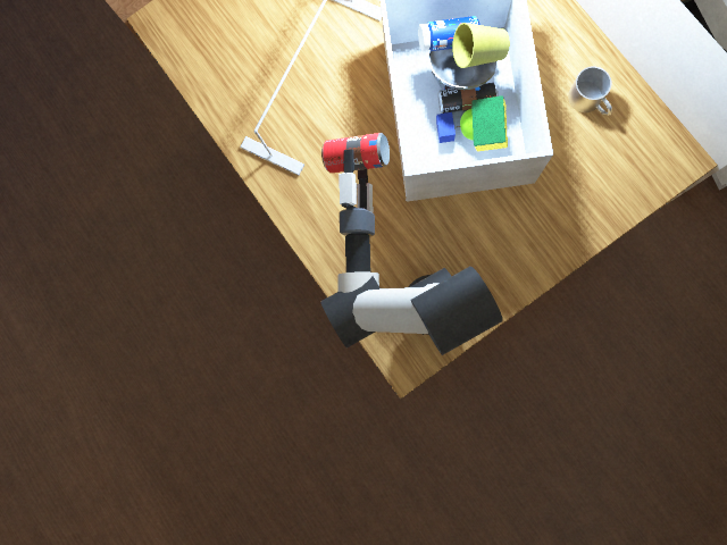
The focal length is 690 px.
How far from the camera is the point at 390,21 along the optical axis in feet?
5.140

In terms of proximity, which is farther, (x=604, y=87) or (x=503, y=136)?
(x=604, y=87)

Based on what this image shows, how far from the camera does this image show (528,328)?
2.299 m

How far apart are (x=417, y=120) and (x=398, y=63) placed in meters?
0.153

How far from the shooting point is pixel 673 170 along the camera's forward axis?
1.592m

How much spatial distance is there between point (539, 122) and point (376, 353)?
61.7 cm

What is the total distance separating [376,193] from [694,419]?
135.2cm

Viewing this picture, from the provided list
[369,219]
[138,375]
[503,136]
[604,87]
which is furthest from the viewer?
[138,375]

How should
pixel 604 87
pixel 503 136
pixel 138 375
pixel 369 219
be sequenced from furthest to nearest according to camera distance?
pixel 138 375 > pixel 604 87 > pixel 503 136 > pixel 369 219

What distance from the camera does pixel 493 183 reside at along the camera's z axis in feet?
5.129

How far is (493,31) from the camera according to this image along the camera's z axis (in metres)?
1.452

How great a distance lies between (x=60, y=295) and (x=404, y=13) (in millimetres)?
1602

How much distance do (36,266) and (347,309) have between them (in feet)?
5.326

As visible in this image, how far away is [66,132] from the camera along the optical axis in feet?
8.260

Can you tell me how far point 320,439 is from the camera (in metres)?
2.301

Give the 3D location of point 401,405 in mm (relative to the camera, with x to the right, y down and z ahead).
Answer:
(126, 441, 2296)

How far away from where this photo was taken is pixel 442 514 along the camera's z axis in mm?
2239

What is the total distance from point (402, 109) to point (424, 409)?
1.057 m

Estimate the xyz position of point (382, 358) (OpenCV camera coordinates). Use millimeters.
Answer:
(43, 196, 1584)

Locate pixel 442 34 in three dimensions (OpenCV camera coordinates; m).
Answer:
(0.170, -0.511, 1.492)

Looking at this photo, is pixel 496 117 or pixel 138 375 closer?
pixel 496 117

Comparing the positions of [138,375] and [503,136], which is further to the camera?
[138,375]

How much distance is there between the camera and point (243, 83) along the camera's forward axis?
1.700 meters
